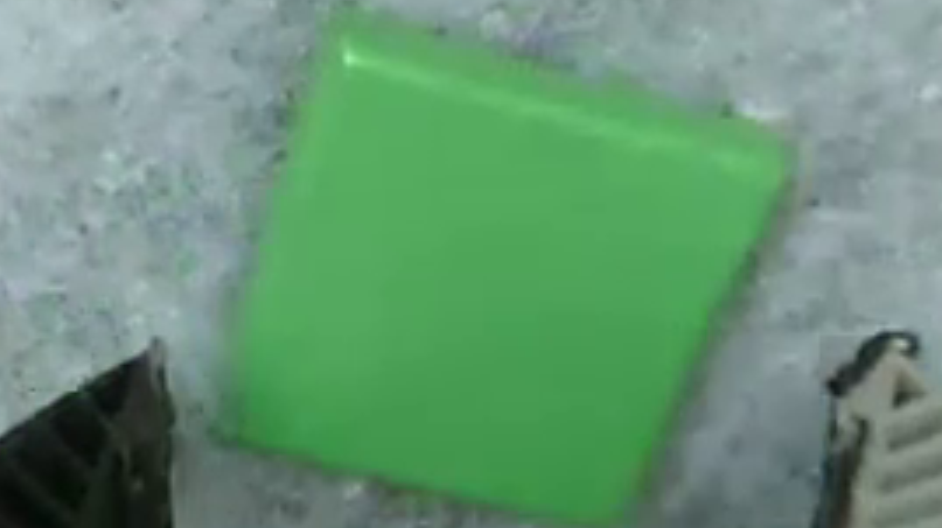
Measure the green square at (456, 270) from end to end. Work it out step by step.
Real size ~ 3.4 cm
Opposite edges: (272, 220), (707, 338)
Size in the image = sqrt((707 - 272)**2 + (338 - 220)**2) = 451 px
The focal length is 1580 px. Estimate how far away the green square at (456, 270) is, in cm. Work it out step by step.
Depth = focal length * real size / size in the image = 1580 * 3.4 / 451 = 11.9 cm
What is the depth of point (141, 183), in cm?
12.5
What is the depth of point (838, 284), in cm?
12.9
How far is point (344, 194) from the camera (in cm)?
11.5
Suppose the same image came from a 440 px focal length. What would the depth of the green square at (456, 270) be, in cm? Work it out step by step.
Depth = focal length * real size / size in the image = 440 * 3.4 / 451 = 3.3 cm
